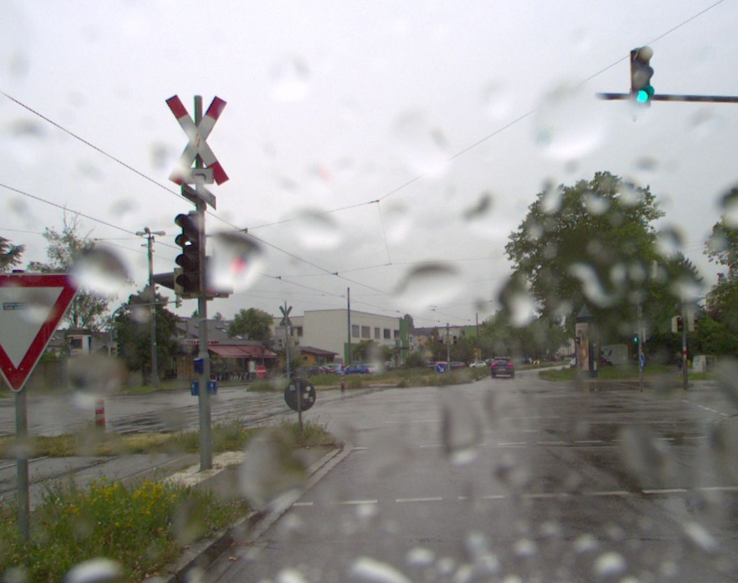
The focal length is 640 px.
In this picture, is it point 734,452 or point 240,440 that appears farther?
point 240,440

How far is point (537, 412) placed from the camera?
16.2m

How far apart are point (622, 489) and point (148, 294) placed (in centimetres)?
4912

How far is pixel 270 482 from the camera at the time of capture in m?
7.79

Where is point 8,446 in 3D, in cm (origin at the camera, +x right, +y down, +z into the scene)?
(-623, 269, 1141)

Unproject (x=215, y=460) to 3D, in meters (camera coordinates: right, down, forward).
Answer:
(-2.20, 2.43, 9.20)

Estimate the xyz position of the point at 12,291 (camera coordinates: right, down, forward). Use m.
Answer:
(-2.23, 0.01, 4.23)

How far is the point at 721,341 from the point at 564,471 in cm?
6712

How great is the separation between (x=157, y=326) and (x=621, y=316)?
41.1 meters

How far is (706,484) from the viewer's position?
6.90 m

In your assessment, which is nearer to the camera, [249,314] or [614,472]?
[614,472]

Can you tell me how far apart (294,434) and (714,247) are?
36886 mm

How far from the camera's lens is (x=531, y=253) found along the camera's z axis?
55915mm

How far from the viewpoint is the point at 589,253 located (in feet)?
182

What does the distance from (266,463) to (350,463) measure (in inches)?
49.2

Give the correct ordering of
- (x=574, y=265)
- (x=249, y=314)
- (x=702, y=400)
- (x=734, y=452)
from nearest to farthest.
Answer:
(x=734, y=452) < (x=702, y=400) < (x=574, y=265) < (x=249, y=314)

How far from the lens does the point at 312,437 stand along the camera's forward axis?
1112cm

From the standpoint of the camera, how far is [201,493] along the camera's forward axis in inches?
239

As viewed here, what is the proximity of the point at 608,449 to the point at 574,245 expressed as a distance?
136ft

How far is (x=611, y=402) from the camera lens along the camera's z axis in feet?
60.8

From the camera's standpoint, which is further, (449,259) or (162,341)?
(162,341)

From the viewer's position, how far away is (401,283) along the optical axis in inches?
1425

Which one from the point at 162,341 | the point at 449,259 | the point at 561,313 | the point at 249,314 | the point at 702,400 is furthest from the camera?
the point at 249,314
